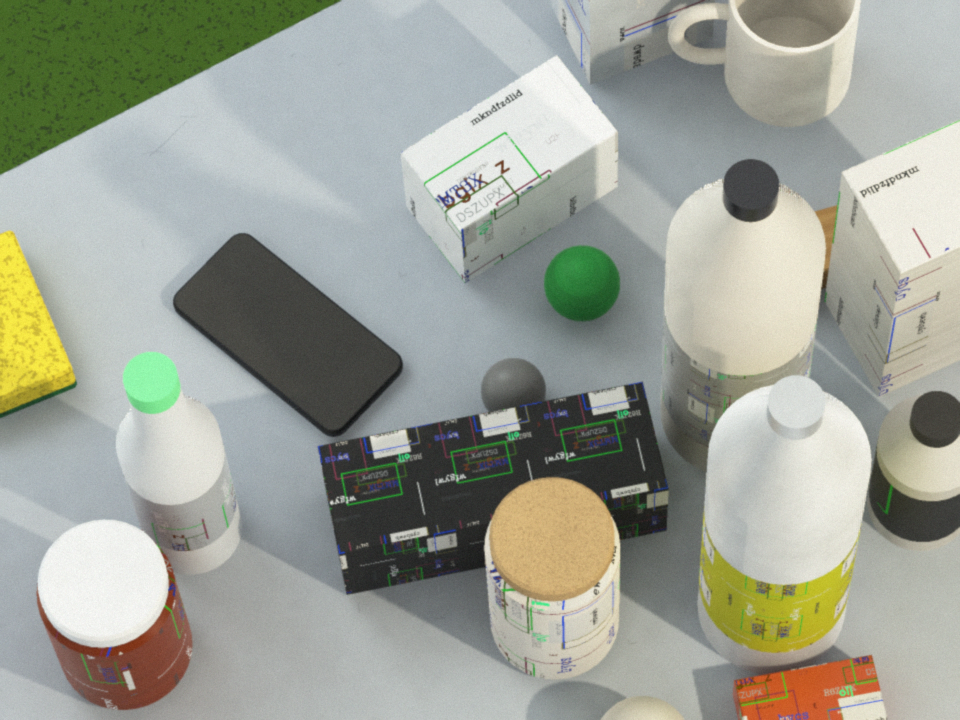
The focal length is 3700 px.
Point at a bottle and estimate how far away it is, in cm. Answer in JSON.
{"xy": [736, 299], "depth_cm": 202.4}
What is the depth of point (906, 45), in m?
2.359
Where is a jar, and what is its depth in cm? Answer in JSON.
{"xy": [553, 578], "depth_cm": 206.6}
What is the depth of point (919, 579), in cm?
221.4
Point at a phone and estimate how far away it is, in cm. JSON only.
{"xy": [288, 334], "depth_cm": 228.2}
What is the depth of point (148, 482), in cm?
210.1
